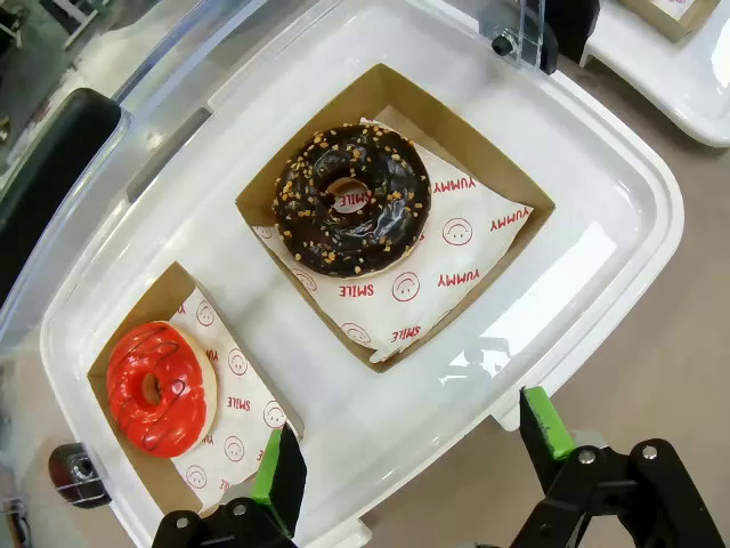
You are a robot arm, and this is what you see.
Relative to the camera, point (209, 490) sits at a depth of 255 mm.
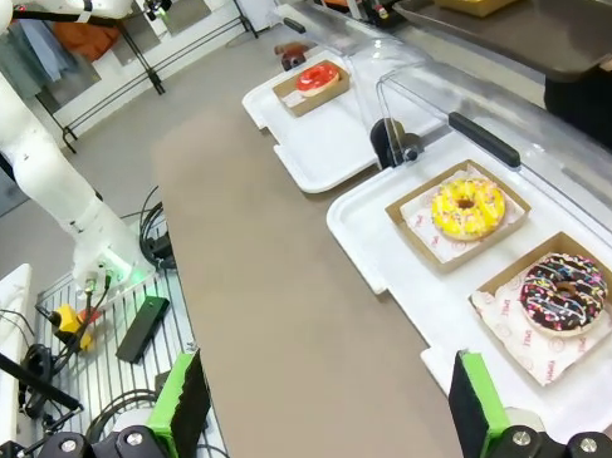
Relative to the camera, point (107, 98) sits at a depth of 3778 mm.
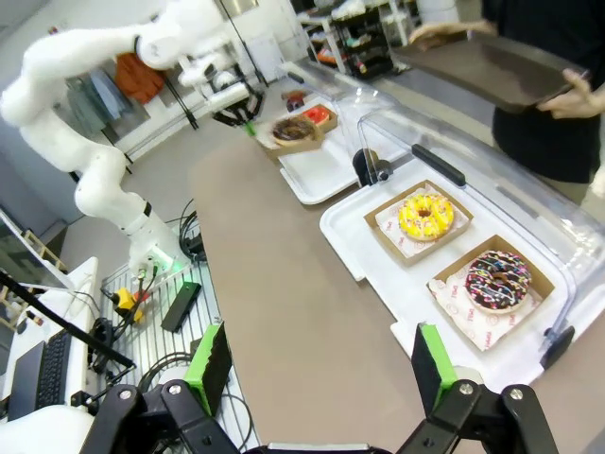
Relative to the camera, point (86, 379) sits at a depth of 767 mm.
